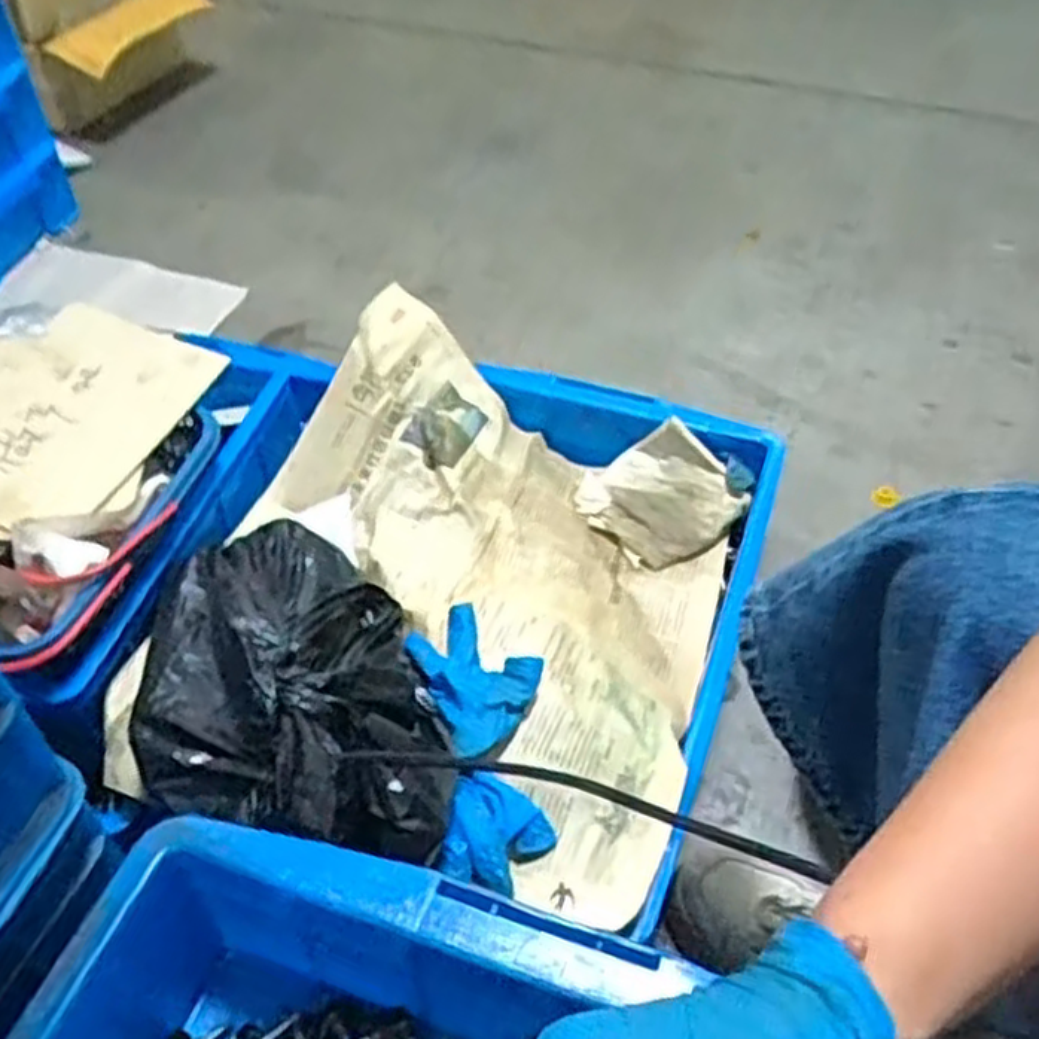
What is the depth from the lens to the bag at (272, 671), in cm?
64.8
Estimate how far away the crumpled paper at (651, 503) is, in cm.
95.1
